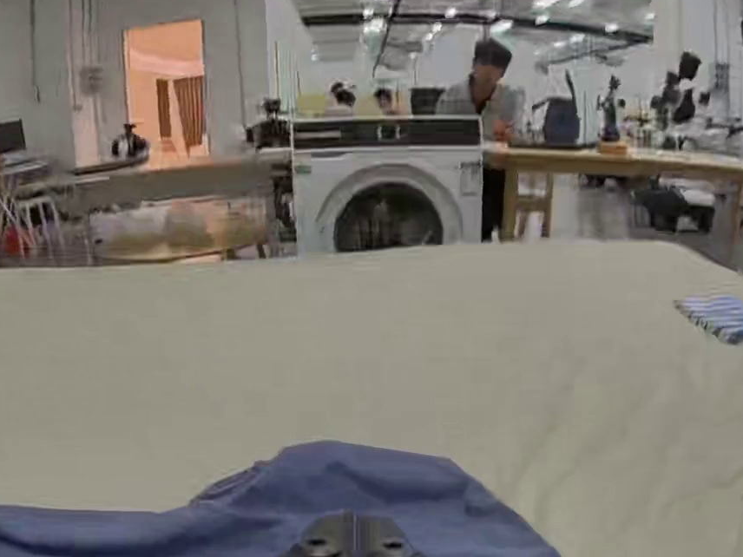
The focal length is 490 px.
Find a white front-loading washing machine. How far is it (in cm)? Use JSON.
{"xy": [378, 182], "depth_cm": 146.8}
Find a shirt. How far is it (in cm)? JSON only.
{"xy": [505, 103], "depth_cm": 233.5}
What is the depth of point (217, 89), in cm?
581.5
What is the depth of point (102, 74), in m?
5.546
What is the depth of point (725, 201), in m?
3.753
